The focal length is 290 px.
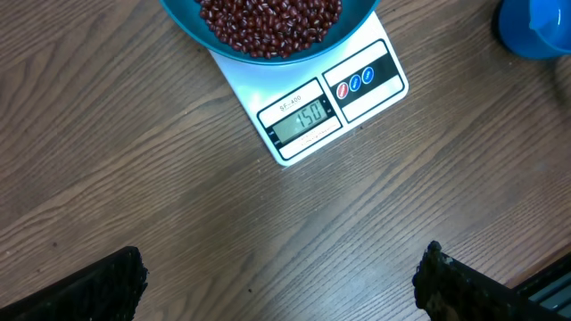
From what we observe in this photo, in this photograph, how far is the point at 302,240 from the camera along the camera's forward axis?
315mm

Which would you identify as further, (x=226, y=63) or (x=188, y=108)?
(x=188, y=108)

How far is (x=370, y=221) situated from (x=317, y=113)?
13.3 centimetres

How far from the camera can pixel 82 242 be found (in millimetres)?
300

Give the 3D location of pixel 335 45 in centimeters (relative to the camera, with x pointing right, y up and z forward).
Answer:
(3.3, 7.9, 19.7)

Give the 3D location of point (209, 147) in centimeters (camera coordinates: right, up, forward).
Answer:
(-8.0, 1.4, 29.9)

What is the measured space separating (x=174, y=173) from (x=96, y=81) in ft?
0.39

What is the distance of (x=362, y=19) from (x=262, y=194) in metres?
0.19

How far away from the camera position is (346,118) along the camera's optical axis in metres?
0.29

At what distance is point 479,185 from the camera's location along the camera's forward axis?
1.055 ft

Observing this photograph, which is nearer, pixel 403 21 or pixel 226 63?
pixel 226 63

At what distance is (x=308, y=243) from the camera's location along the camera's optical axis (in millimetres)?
316

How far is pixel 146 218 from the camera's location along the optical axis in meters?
0.30

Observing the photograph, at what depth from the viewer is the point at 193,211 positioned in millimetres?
305

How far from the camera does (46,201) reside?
0.29 meters

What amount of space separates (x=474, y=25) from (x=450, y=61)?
0.146 feet

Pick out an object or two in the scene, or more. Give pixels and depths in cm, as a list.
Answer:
- display [303, 117]: 28.5 cm
